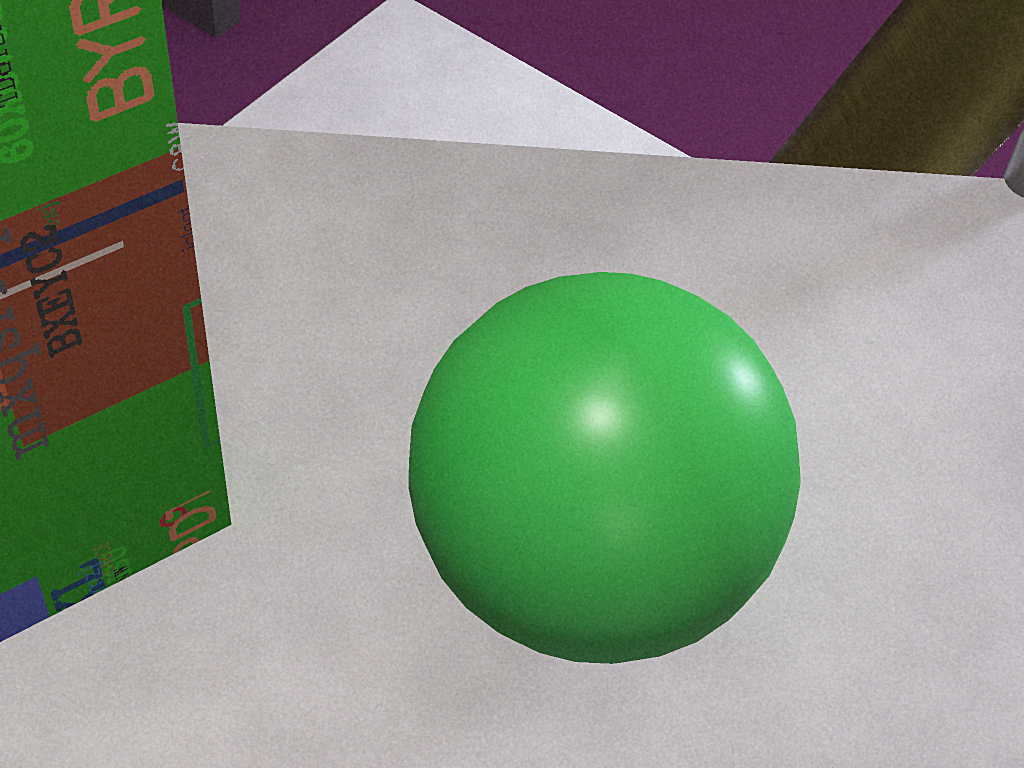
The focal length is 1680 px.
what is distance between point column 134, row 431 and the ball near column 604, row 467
It's about 8.6 cm.

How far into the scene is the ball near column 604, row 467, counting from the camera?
It's 27.8 cm away.

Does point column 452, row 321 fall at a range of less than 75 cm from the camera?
yes

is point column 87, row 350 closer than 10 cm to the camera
no

